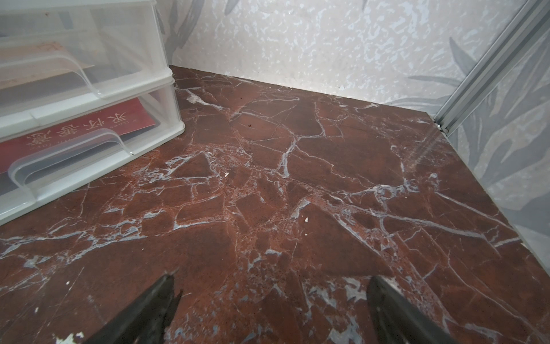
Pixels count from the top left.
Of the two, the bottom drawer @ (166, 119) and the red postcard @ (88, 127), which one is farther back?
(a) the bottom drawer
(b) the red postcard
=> a
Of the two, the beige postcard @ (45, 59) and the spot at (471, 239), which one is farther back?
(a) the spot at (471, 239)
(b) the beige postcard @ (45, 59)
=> a
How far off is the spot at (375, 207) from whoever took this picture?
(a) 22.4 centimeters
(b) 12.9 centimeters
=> a
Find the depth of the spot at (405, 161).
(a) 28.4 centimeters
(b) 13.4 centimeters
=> a
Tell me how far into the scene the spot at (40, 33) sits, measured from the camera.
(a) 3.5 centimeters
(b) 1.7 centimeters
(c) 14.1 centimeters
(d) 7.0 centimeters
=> c
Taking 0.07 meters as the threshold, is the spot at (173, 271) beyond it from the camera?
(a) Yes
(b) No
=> a
